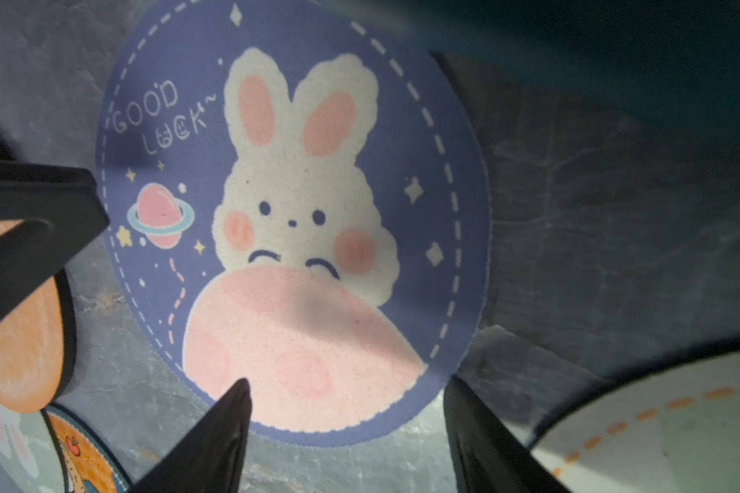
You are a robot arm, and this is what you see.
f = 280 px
the purple bunny coaster at pixel (299, 204) separation from fingertips - 6.5 centimeters.
